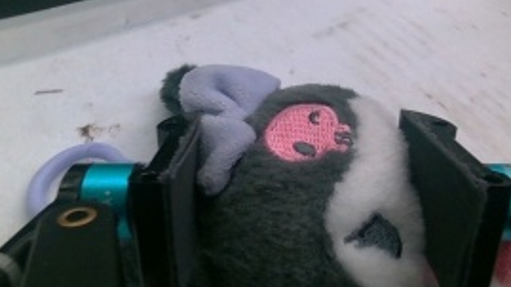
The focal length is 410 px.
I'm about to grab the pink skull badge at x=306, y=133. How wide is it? Approximately 2.0 cm
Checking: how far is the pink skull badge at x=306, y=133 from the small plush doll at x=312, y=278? Approximately 3.2 cm
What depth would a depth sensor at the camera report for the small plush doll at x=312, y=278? Approximately 8.1 cm
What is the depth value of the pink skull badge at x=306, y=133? Approximately 9.5 cm
